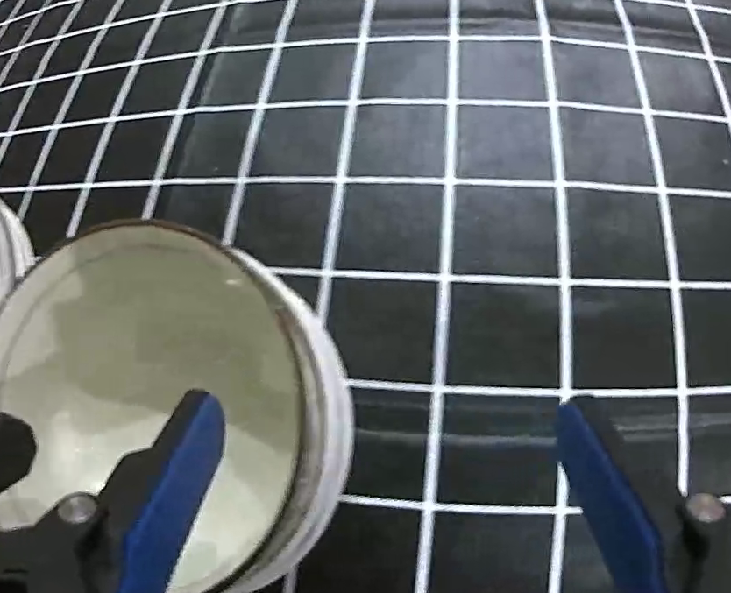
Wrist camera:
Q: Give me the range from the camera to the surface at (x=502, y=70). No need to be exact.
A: 250 millimeters.
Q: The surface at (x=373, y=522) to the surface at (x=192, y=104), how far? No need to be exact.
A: 233 millimeters.
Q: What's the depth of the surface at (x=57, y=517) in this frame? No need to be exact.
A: 72 millimeters.
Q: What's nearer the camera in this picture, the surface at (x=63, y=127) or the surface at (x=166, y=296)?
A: The surface at (x=166, y=296).
